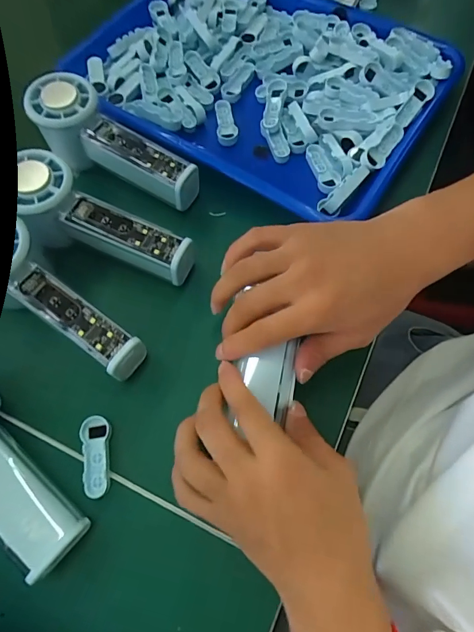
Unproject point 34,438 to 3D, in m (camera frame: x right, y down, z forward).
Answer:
(-0.140, 0.085, 0.274)

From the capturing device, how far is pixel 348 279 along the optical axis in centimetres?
22.5

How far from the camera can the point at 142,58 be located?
0.39 metres

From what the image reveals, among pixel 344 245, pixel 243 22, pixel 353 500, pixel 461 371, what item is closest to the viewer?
pixel 353 500

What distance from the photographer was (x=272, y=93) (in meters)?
0.38

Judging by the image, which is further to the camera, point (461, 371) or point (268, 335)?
point (461, 371)

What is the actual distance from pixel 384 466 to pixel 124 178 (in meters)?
0.31

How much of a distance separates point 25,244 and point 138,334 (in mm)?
99

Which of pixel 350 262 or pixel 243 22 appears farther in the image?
pixel 243 22

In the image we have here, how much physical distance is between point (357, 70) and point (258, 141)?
11.3 cm

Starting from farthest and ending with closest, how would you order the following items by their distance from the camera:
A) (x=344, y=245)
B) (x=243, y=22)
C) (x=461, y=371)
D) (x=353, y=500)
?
1. (x=243, y=22)
2. (x=461, y=371)
3. (x=344, y=245)
4. (x=353, y=500)

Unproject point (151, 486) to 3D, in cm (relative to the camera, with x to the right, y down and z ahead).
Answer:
(-5.7, 11.3, 26.3)

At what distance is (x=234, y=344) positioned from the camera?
25.2 centimetres

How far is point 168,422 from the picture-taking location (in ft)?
0.94

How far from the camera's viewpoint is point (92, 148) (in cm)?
33.2

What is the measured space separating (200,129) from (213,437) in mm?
291

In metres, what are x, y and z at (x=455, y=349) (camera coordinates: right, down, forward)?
(0.199, 0.030, 0.361)

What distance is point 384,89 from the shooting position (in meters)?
0.36

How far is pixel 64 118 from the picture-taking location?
31.4 cm

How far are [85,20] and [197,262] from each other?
0.75 m

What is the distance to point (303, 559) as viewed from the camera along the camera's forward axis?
204 millimetres

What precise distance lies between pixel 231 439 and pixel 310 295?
9.3 centimetres

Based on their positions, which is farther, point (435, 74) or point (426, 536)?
point (435, 74)
